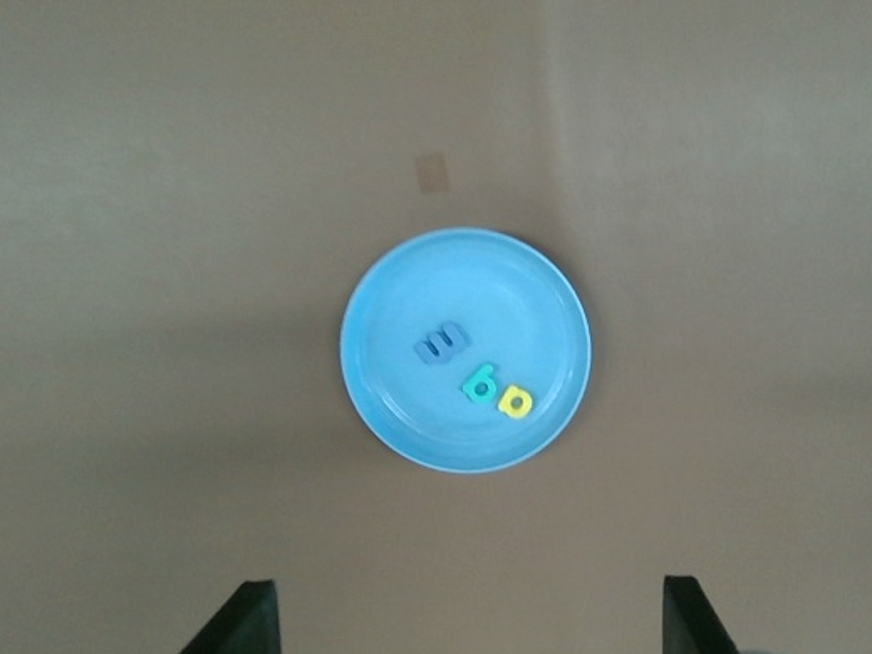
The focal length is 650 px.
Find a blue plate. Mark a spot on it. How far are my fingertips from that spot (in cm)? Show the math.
Where the fingertips would meet: pixel (474, 590), depth ≈ 16.4 cm
Blue plate: pixel (467, 341), depth ≈ 53.5 cm
Ahead = object depth - fingertip depth = 53.5 - 16.4 = 37.1 cm
Right of the fingertips ≈ -2.9 cm
Down from the fingertips ≈ -6.5 cm
Distance = √(ahead² + right² + down²) = √(37.1² + (-2.9)² + (-6.5)²) = 37.8 cm
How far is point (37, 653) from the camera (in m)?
0.586
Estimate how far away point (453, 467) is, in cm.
54.0
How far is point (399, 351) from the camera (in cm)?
53.5
